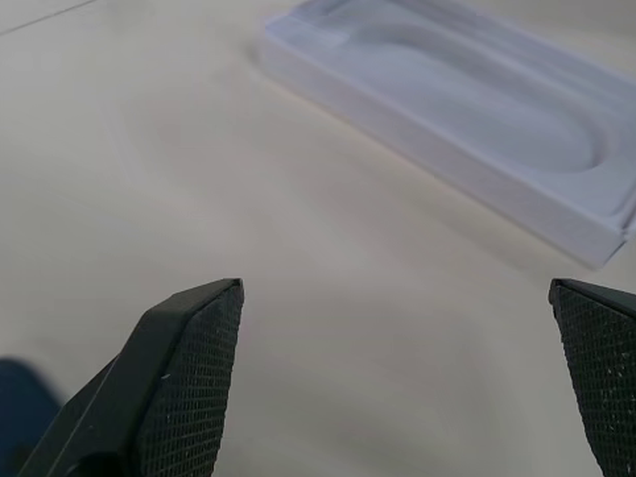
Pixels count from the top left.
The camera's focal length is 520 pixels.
Which is nearer to the camera, would you say: pixel (424, 62) or pixel (590, 393)?
Answer:
Pixel (590, 393)
Given 10 cm, is pixel (301, 41) nearer the camera than that? Return a boolean.
Answer:
False
Along the viewing direction, how far away is pixel (595, 418)? Round it.
Answer:
8 cm
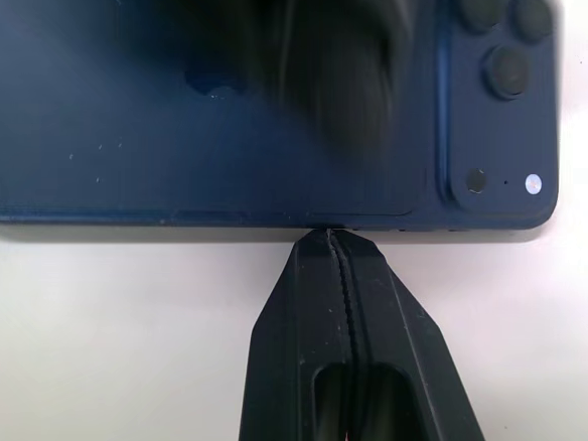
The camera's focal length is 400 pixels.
Which is nearer to the camera, would you say: pixel (498, 173) or pixel (9, 55)?
Answer:
Pixel (9, 55)
Given 6 cm, is pixel (468, 108) nearer the camera than that? Return a boolean.
Answer:
False
Along the viewing direction, how far away is pixel (440, 5)? Round it.
Answer:
11 cm
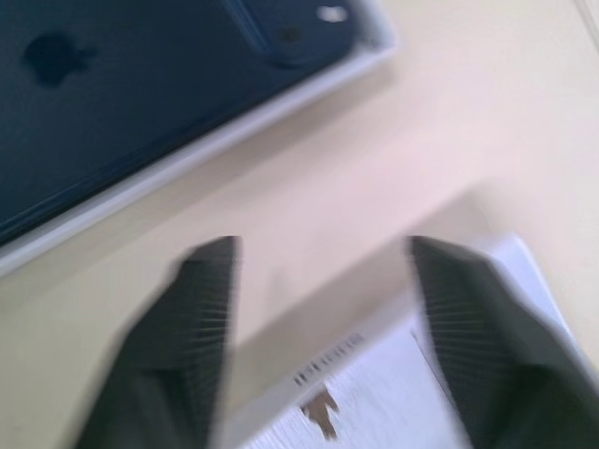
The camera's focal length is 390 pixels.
Which is nearer to the camera, would you say: pixel (81, 218) or pixel (518, 312)?
Answer:
Pixel (518, 312)
Given 8.6 cm, is pixel (373, 211) nearer the camera than that? Return a boolean.
Answer:
False
Along the viewing direction, how far away is pixel (134, 173)? Round it.
Answer:
13 cm
